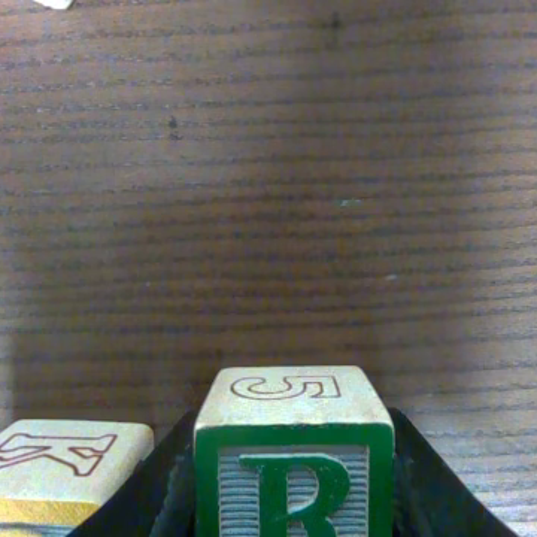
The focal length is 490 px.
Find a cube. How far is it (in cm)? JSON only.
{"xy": [291, 425], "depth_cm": 7.1}
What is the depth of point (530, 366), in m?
0.103
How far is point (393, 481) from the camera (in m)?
0.072
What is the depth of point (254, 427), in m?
0.071
